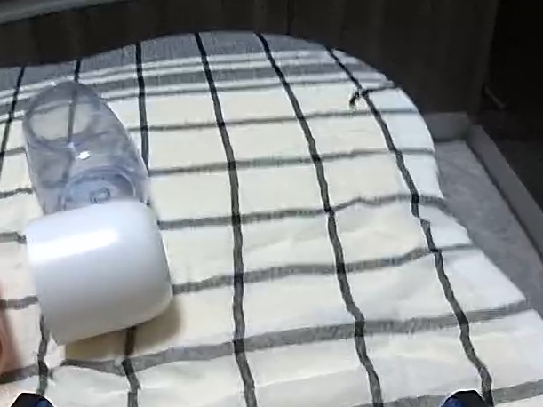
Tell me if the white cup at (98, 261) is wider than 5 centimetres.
yep

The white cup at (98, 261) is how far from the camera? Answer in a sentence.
From the viewpoint of this photo, the white cup at (98, 261) is 0.251 metres away.

